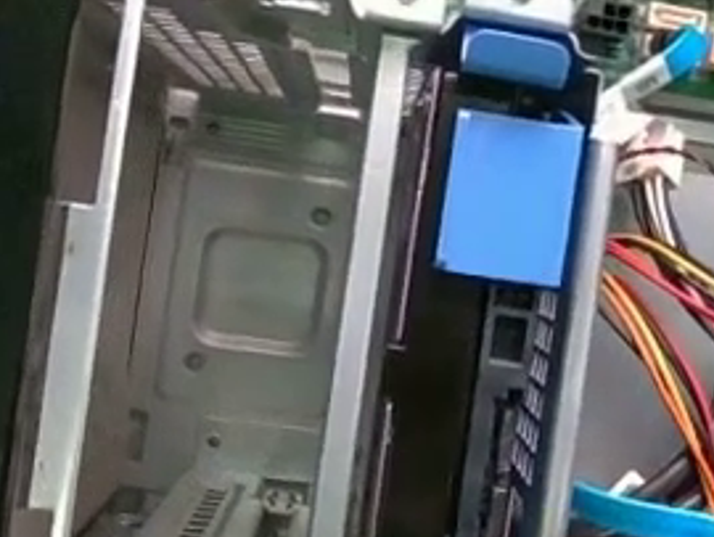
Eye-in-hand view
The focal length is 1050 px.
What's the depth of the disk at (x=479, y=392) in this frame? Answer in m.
Looks like 0.171 metres.

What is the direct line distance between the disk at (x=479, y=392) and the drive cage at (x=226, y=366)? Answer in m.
Just about 0.162 metres.

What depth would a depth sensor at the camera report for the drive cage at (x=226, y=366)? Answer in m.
Maybe 0.321 metres.

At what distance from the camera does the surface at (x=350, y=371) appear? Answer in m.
Around 0.171 metres.

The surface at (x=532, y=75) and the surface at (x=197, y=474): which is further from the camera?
Farther: the surface at (x=197, y=474)

